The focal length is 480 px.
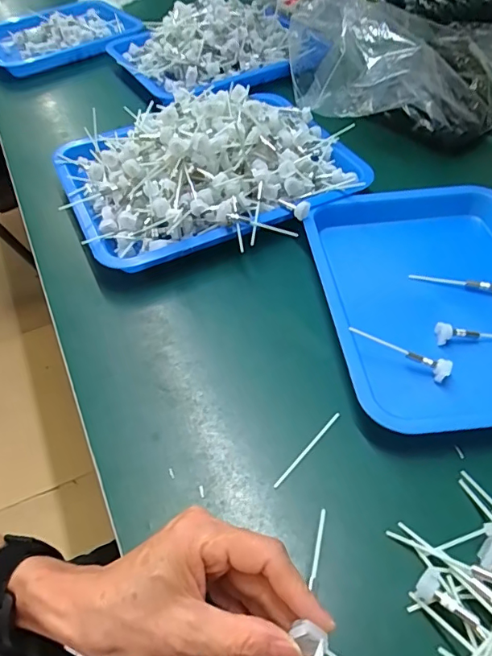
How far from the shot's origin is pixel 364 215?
54.3 centimetres

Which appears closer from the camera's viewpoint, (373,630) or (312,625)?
(312,625)

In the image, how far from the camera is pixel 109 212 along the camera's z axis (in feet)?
1.685

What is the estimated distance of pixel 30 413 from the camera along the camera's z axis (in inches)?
52.10

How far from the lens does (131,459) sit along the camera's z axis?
371 millimetres

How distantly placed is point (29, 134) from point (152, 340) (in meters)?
0.462

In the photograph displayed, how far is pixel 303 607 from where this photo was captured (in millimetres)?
245

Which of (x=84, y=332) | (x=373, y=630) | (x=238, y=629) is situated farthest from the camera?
(x=84, y=332)

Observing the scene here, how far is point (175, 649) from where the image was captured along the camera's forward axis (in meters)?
0.233

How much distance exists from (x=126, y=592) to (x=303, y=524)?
140mm

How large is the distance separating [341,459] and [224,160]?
0.348 metres

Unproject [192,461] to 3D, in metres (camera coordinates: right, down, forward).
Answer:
(-0.042, 0.102, 0.369)

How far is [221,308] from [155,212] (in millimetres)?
120

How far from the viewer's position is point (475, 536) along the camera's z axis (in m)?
0.335

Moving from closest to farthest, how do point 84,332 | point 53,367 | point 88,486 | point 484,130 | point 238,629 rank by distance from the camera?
point 238,629, point 84,332, point 484,130, point 88,486, point 53,367

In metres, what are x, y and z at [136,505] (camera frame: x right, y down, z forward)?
(-0.079, 0.127, 0.348)

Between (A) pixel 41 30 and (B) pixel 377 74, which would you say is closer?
(B) pixel 377 74

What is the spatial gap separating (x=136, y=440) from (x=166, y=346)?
0.094 metres

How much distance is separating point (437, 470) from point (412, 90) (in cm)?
45.5

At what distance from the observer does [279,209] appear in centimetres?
51.2

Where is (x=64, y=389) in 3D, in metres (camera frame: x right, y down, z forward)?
(-0.509, 0.171, 1.331)

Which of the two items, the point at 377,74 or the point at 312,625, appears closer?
the point at 312,625

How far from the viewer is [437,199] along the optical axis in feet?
1.773
